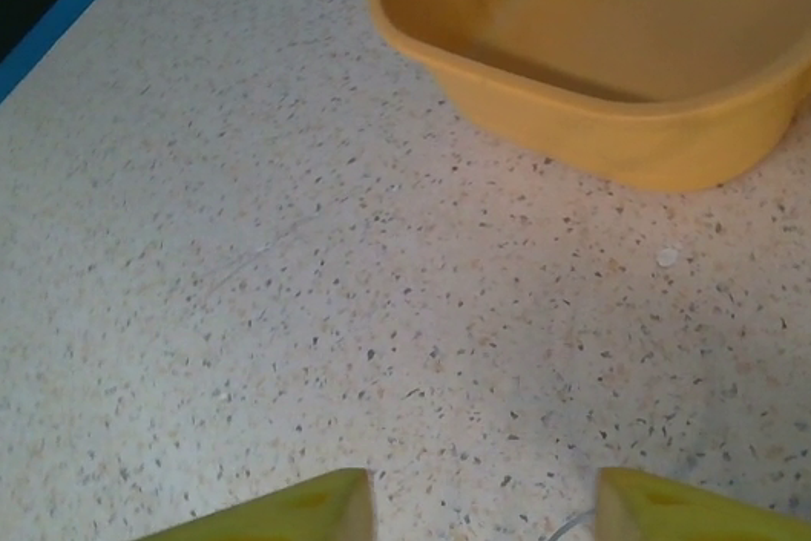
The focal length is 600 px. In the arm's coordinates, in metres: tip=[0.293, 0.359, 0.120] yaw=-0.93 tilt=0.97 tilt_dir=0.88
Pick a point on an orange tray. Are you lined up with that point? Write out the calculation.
Orange tray: pixel (626, 134)
Spot straight below the gripper: (595, 539)
Gap right in the picture ≈ 0.028 m
Gap up in the picture ≈ 0.101 m
Picture right, in the arm's axes = (cos(yaw), sin(yaw)) = (cos(-0.93), sin(-0.93)) = (0.598, -0.802)
Picture up, in the arm's axes = (-sin(yaw), cos(yaw)) = (0.802, 0.598)
Move = gap right · picture right + gap up · picture up = 0.028 · (0.598, -0.802) + 0.101 · (0.802, 0.598) = (0.098, 0.038) m
Target = tip + move = (0.293, 0.359) + (0.098, 0.038) = (0.391, 0.397) m
Length of the move = √(0.098² + 0.038²) = 0.105 m
Lined up (within 0.02 m)? 0.105 ≥ 0.02, so no
